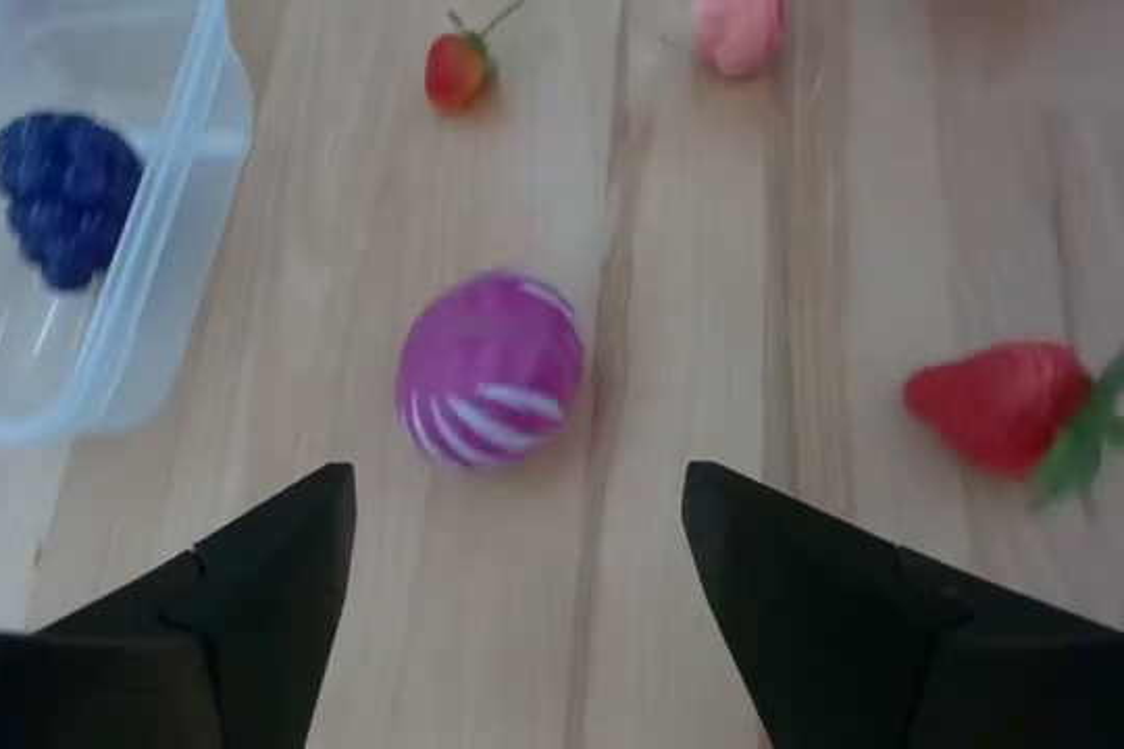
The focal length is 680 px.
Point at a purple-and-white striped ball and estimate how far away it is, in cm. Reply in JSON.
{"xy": [488, 381], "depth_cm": 16.1}
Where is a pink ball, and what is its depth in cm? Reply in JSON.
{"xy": [756, 34], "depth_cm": 19.9}
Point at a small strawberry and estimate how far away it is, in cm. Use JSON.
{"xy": [1014, 404], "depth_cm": 14.6}
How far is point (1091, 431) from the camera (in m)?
0.143
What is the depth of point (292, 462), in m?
0.221
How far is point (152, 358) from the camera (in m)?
0.245
